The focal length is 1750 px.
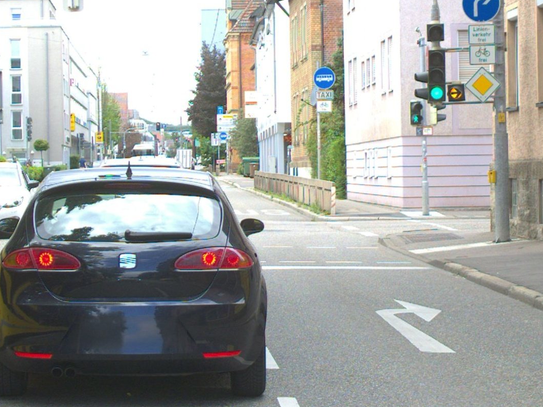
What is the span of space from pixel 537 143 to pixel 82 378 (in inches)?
749

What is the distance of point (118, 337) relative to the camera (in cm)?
1011

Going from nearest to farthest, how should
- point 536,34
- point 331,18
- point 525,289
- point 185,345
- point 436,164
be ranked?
1. point 185,345
2. point 525,289
3. point 536,34
4. point 436,164
5. point 331,18

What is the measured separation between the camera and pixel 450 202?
42.9 meters

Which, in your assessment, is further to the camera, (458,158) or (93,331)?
(458,158)

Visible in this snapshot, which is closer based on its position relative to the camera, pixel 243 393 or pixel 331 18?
pixel 243 393

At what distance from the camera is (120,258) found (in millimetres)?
10278

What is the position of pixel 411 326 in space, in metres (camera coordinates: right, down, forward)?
(1.27, 1.11, 15.93)

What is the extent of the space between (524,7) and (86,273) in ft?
65.6

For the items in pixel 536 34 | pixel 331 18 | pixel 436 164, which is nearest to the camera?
pixel 536 34

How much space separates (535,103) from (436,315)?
39.0ft

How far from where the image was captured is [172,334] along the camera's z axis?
10049 mm

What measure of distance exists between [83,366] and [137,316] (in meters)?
0.44

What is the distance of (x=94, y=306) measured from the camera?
10.1m

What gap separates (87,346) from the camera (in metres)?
10.0

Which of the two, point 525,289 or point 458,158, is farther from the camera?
point 458,158

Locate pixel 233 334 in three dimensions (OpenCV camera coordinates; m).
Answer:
(-0.22, 0.76, 10.18)

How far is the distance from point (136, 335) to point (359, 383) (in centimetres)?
235

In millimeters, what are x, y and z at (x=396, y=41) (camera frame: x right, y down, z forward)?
(3294, -4260, 46391)

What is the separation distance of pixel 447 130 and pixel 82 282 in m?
31.8

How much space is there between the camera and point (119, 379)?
405 inches

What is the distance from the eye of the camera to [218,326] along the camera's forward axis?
33.3 ft

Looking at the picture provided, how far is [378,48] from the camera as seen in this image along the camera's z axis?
50681 mm
